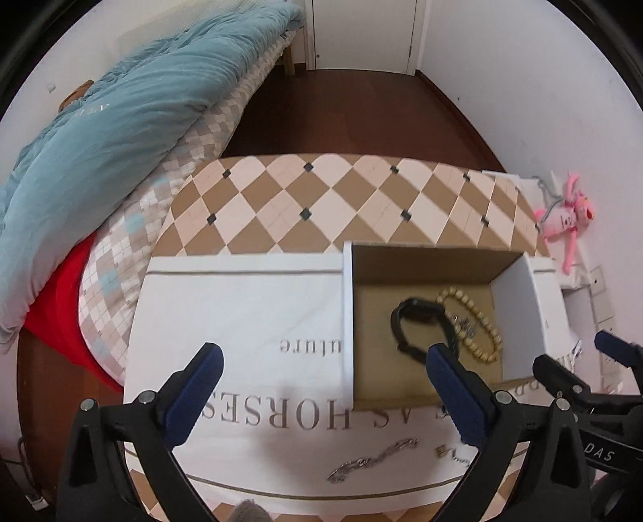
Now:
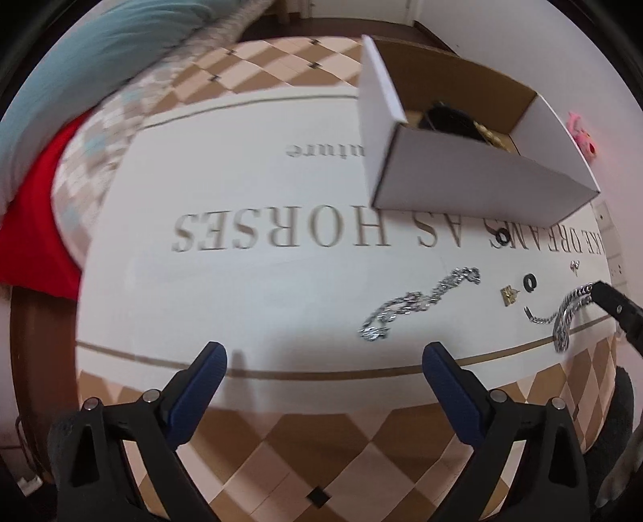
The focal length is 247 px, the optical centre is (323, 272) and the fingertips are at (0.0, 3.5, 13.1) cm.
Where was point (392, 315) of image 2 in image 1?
[349, 470]
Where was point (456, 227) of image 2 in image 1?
[407, 409]
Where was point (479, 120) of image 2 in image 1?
[457, 280]
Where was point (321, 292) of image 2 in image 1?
[303, 456]
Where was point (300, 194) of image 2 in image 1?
[290, 388]
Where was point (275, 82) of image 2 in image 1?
[269, 243]
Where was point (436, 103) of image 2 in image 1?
[409, 301]
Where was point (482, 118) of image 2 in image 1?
[461, 279]
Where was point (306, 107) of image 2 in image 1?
[296, 289]
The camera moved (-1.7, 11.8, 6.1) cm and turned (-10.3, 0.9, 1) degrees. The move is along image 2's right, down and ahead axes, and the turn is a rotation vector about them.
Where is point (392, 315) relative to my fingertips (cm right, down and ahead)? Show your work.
In image 1: (349, 470)
Lens distortion: too large to triangulate
Depth ≈ 13.4 cm
Right of the camera ≈ 3.9 cm
Down from the camera ≈ 2.4 cm
From the fingertips = (right, down, depth) - fingertips = (3.9, 2.4, 13.4) - (0.0, 3.5, 13.1) = (3.9, -1.1, 0.3) cm
Between the fingers? maybe
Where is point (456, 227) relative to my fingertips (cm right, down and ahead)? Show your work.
In image 1: (407, 409)
Lens distortion: too large to triangulate
Depth ≈ 15.0 cm
Right of the camera ≈ 9.1 cm
Down from the camera ≈ -3.1 cm
From the fingertips = (right, down, depth) - fingertips = (9.1, -3.1, 15.0) - (0.0, 3.5, 13.1) = (9.1, -6.6, 1.9) cm
Between the fingers? no
